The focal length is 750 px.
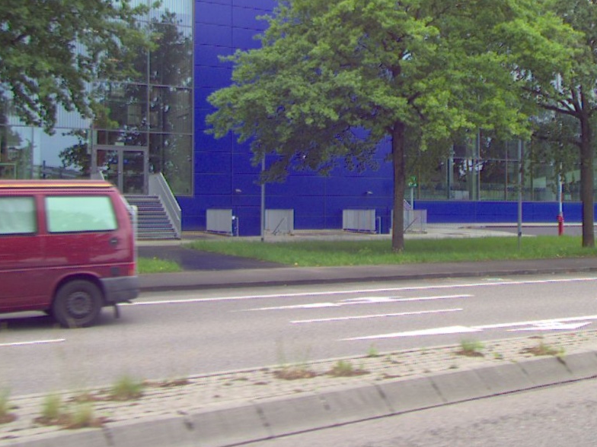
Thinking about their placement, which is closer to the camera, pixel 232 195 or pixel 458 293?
pixel 458 293

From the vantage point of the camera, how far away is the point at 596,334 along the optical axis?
714cm

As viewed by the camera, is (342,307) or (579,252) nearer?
(342,307)

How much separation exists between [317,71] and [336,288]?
10.5 metres

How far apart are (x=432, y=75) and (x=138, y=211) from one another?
1378 centimetres

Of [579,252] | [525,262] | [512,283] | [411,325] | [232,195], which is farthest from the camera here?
[232,195]

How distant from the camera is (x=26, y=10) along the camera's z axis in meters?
18.3

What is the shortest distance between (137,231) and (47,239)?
47.8 inches

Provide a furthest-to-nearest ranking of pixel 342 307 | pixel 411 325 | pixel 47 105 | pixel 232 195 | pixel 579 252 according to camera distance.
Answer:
1. pixel 232 195
2. pixel 579 252
3. pixel 47 105
4. pixel 342 307
5. pixel 411 325

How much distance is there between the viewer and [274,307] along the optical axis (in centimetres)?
1127

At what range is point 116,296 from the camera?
10.3 m

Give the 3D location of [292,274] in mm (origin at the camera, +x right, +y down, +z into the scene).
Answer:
(-129, 1085, 16896)

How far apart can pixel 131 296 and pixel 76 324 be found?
3.27 feet

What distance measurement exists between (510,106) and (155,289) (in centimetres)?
1497

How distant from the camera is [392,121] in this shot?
25807 mm

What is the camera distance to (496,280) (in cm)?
1547

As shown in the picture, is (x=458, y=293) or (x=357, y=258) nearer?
(x=458, y=293)

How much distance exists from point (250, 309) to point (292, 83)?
1258cm

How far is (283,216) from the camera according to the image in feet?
119

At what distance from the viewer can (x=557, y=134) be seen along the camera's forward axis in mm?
30142

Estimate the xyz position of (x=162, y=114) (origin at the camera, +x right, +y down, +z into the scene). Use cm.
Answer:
(-866, -666, 4724)

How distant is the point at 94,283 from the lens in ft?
33.5

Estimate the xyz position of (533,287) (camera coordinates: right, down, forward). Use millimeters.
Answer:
(4342, 1135, 13966)
